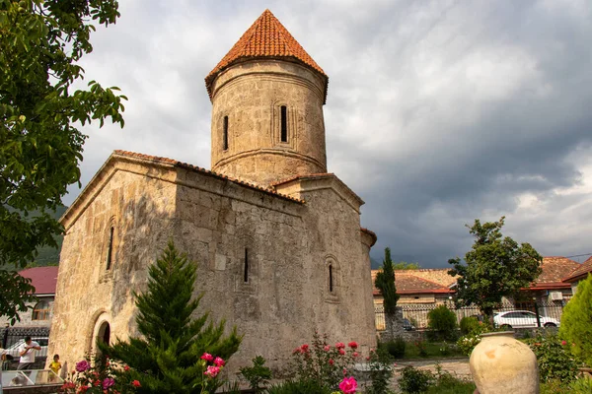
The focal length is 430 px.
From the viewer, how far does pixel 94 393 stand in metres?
5.08

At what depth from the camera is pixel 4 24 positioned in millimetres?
4777

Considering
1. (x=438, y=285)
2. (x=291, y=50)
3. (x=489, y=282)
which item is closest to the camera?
(x=291, y=50)

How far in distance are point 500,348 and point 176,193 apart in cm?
542

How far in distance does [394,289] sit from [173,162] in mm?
14843

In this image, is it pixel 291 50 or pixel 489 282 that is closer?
pixel 291 50

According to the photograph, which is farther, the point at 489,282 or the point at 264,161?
the point at 489,282

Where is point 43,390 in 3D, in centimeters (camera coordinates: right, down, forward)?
(-447, 344, 762)

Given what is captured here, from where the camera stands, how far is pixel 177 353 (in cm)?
505

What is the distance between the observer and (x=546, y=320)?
1931 cm

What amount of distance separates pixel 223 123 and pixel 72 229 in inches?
188

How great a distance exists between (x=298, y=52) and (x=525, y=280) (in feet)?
41.9

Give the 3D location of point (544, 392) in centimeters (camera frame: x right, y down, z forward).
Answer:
(388, 307, 672)

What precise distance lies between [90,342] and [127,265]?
1.81 meters

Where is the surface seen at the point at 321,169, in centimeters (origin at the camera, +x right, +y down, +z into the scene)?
(71, -77, 1216)

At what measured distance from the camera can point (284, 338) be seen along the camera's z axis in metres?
8.47

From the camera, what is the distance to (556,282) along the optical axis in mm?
25016

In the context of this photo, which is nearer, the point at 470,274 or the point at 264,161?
the point at 264,161

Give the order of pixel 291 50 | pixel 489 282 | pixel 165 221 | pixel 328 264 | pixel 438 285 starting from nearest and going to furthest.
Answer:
pixel 165 221
pixel 328 264
pixel 291 50
pixel 489 282
pixel 438 285

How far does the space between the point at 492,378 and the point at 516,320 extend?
56.2 ft

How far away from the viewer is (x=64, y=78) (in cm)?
610

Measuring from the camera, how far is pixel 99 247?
879 cm

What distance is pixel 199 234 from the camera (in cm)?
764
